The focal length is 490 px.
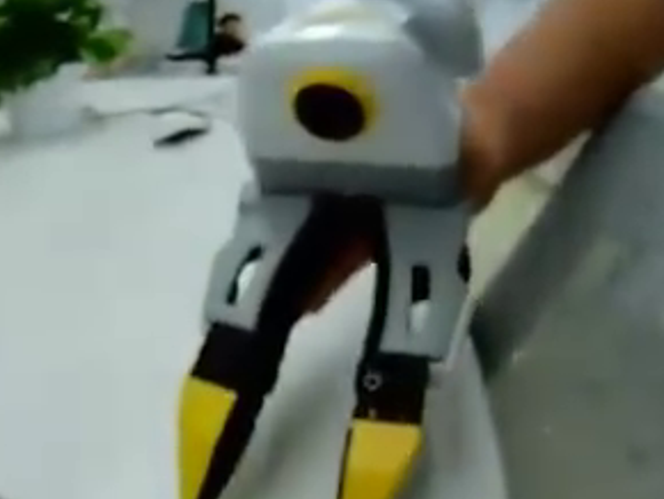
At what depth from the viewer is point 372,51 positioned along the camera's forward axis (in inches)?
5.34

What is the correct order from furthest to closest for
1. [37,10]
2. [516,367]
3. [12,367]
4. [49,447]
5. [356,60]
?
[37,10]
[516,367]
[12,367]
[49,447]
[356,60]

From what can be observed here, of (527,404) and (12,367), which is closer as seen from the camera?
(12,367)

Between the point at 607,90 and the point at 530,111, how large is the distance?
5.9 cm

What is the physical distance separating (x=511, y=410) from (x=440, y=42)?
201mm

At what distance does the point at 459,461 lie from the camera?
7.62 inches

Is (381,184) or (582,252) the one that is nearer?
(381,184)

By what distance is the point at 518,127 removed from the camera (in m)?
0.255

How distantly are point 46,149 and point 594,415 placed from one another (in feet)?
2.441

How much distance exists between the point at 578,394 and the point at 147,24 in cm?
536.0

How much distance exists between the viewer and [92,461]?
0.163 meters

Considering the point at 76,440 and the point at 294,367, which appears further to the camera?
the point at 294,367

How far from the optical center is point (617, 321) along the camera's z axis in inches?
8.87

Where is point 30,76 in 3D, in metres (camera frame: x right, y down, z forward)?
(-0.455, -0.305, 0.640)

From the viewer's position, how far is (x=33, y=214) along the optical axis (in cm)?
39.9

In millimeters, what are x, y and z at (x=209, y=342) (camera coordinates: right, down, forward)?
(-42, 32, 162)

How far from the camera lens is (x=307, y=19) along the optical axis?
0.151 m

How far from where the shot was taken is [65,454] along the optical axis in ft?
0.536

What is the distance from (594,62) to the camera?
0.799ft

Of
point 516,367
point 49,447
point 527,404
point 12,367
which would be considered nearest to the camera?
point 49,447

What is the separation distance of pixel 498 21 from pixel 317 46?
5.445 metres

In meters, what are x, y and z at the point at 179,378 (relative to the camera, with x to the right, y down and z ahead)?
(-0.072, 0.061, 0.218)

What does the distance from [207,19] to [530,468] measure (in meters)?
2.106
